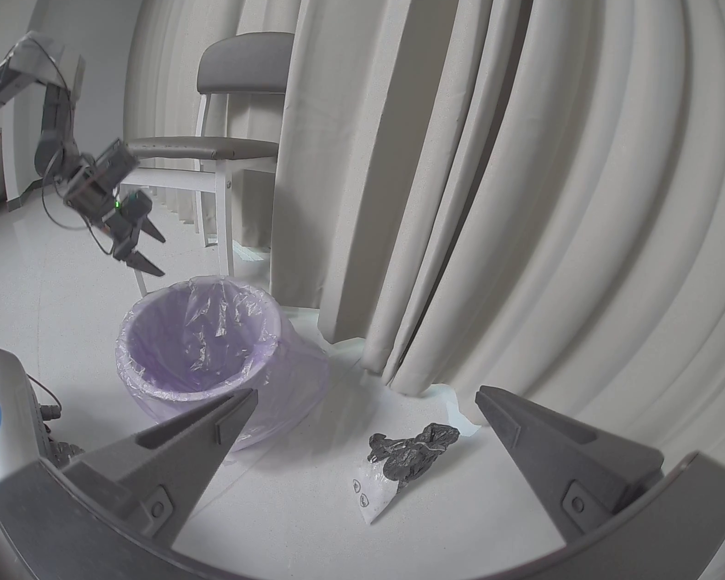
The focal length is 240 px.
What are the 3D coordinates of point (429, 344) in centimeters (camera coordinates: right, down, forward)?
(12.4, 10.1, 43.1)

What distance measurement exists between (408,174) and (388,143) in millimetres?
76

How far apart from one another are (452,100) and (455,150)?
7.1 centimetres

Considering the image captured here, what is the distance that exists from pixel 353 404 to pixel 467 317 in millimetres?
316

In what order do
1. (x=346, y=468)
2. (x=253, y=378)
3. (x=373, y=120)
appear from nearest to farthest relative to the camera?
1. (x=253, y=378)
2. (x=373, y=120)
3. (x=346, y=468)

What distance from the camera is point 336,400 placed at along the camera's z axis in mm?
514

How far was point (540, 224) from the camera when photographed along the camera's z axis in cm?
32.7

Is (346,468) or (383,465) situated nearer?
(383,465)

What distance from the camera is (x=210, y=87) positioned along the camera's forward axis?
1.736 ft

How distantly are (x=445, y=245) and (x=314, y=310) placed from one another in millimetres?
485

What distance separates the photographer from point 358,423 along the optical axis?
18.89 inches

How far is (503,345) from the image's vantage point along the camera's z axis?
41.9cm

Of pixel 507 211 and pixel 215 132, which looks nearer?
pixel 507 211

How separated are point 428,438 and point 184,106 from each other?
1.366 meters

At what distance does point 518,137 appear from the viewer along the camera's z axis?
0.759ft

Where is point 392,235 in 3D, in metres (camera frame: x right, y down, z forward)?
(0.062, -0.112, 0.482)

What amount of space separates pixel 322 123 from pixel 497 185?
1.212ft

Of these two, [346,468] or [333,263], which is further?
[333,263]

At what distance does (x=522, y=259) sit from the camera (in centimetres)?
36.6

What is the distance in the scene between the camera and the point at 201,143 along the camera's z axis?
14.29 inches

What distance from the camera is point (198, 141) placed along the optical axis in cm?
37.8

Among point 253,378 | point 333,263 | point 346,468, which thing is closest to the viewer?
point 253,378

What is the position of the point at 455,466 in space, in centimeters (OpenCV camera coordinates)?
(19.9, 38.2, 42.7)
